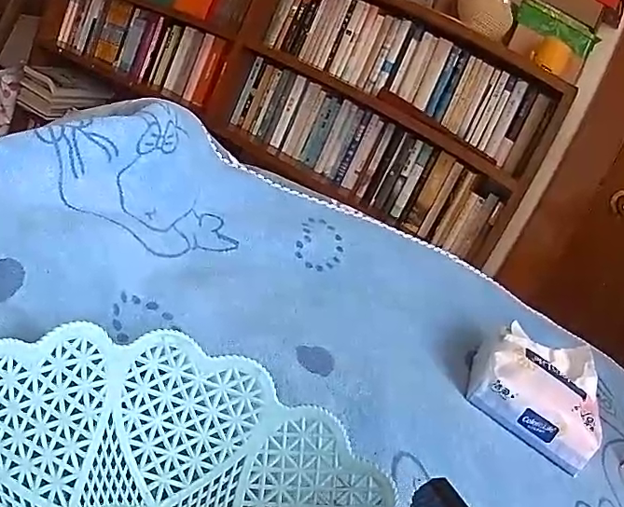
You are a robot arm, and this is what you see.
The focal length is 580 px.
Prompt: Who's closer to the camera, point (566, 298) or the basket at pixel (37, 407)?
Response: Pretty sure it's the basket at pixel (37, 407).

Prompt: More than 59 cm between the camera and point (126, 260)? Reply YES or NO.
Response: NO

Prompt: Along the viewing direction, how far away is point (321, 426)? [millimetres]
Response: Maybe 259 mm.

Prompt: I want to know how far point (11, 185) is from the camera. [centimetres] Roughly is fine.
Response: Depth: 30 cm.

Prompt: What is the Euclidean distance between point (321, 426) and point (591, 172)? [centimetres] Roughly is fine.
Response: My estimate is 142 cm.

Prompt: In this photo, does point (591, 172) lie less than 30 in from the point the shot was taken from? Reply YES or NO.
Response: NO

